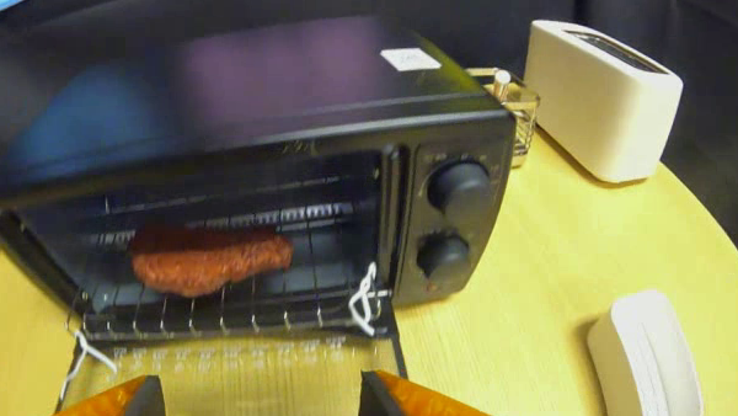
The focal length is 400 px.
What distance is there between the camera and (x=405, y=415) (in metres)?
0.111

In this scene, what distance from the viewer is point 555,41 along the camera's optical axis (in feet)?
1.403

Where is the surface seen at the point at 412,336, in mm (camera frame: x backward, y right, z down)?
(-290, 37, 109)

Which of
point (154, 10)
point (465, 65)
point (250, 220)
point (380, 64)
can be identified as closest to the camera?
point (380, 64)

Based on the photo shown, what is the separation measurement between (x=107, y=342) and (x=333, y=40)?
327 mm

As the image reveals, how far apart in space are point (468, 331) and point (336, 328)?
102mm

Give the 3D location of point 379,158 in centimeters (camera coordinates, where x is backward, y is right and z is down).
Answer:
(-20.0, 0.6, -2.8)

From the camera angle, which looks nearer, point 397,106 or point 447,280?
point 397,106

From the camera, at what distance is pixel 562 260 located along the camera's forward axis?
0.346 metres

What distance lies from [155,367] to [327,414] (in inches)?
5.56

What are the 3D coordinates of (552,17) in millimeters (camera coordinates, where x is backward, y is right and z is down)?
(-737, 447, -470)

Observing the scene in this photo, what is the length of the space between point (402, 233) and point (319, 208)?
0.414 ft

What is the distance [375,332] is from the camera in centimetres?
27.6

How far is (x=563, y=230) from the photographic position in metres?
0.374

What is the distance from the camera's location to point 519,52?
2.510ft

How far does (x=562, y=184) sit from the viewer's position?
43.3cm

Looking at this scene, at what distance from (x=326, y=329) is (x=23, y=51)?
2.223 ft

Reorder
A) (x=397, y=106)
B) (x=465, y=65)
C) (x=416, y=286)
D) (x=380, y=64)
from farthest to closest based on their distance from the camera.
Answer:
(x=465, y=65) → (x=416, y=286) → (x=380, y=64) → (x=397, y=106)

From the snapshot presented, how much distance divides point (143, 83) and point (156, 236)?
13.2cm

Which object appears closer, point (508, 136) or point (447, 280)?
point (508, 136)

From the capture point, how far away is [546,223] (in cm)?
38.3

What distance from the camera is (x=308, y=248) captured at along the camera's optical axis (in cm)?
32.5

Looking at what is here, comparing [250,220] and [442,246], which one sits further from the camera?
[250,220]
